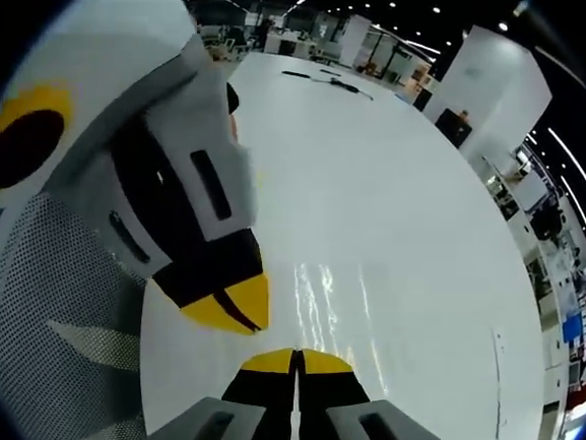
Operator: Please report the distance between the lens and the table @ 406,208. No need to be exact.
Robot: 363 millimeters
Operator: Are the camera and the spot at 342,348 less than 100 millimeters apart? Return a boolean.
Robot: false
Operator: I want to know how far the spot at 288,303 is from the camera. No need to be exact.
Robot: 206 millimeters
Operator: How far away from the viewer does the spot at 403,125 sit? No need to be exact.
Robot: 722 millimeters
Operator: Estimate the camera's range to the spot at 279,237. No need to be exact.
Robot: 253 millimeters
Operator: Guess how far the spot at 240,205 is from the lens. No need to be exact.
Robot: 77 millimeters
